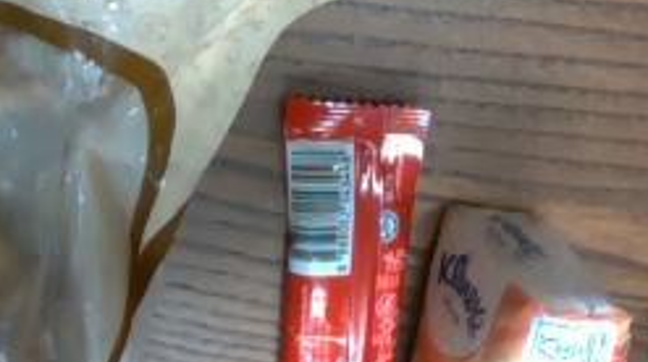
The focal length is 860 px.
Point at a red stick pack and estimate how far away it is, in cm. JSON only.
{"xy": [350, 140], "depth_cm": 19.6}
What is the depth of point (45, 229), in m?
0.18
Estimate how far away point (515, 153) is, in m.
0.22
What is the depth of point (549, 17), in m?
0.21
